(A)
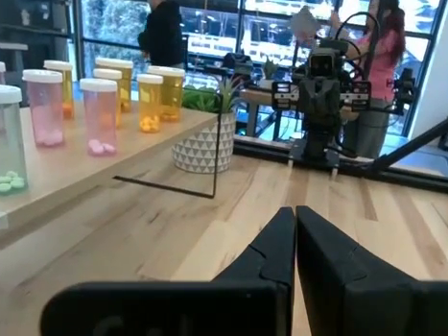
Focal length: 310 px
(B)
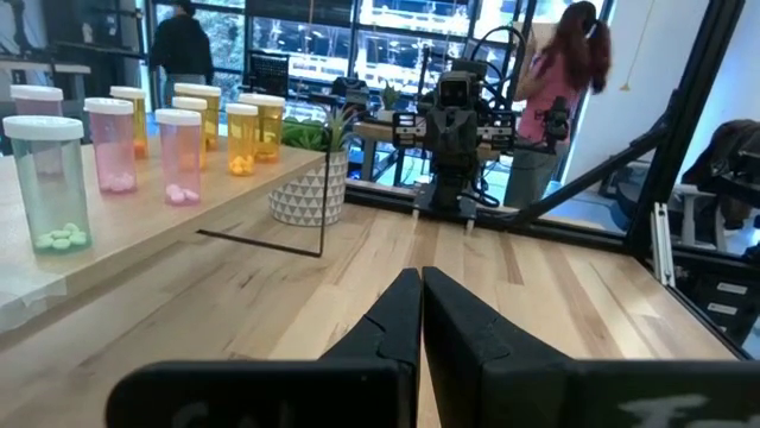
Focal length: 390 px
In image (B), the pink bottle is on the left.
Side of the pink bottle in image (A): left.
